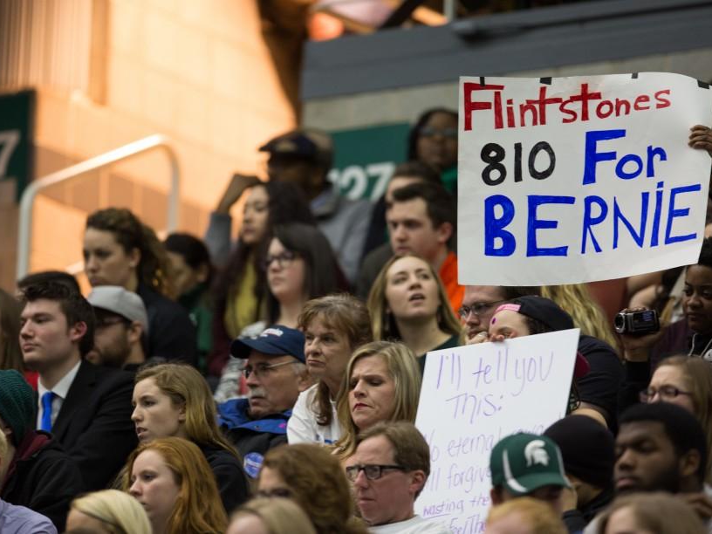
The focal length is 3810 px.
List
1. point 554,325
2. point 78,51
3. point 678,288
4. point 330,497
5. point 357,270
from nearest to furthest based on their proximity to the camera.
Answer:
point 330,497 < point 554,325 < point 678,288 < point 357,270 < point 78,51

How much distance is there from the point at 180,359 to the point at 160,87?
1467cm

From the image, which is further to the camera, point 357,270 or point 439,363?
point 357,270

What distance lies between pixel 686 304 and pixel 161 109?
18975 millimetres

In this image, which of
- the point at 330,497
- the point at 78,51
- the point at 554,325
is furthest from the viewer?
the point at 78,51

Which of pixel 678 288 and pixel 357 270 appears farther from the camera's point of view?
pixel 357 270

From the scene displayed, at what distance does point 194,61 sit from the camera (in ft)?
118

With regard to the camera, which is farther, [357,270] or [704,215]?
[357,270]

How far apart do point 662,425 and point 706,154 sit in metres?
3.41

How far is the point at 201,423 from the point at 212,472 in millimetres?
1070

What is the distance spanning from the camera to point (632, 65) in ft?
85.8

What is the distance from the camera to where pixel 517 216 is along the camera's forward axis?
54.1 feet

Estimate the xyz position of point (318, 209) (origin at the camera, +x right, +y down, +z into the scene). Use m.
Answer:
(-0.24, -0.37, 24.76)

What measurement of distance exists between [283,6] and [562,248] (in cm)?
2232

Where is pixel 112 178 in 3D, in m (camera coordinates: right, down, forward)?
(-2.07, -0.76, 32.52)

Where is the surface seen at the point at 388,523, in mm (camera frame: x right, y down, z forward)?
(121, 949, 14071)

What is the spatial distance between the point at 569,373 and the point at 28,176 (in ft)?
59.9

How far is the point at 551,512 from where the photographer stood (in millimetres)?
11830

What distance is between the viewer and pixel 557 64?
27.0 meters

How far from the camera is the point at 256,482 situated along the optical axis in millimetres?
14530

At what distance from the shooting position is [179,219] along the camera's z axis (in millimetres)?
31948

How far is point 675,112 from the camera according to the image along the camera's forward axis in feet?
53.1

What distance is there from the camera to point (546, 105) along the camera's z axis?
653 inches
